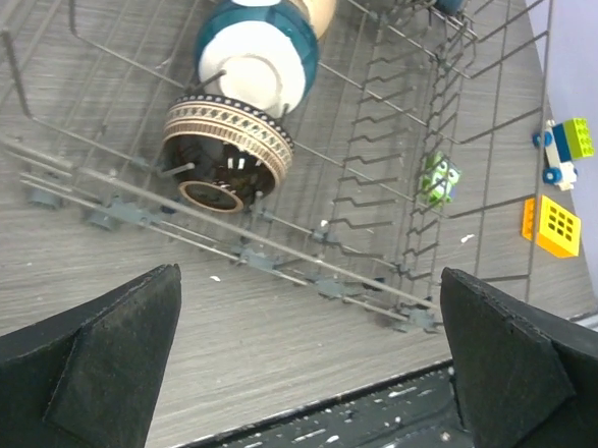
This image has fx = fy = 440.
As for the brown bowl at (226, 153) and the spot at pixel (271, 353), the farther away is the spot at pixel (271, 353).
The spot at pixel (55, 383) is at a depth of 80 millimeters.
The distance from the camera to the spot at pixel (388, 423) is 498 millimeters.
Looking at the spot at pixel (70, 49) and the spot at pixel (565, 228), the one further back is the spot at pixel (565, 228).
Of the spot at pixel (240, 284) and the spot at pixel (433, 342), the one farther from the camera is the spot at pixel (433, 342).
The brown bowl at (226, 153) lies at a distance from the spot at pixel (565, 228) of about 590 millimeters.
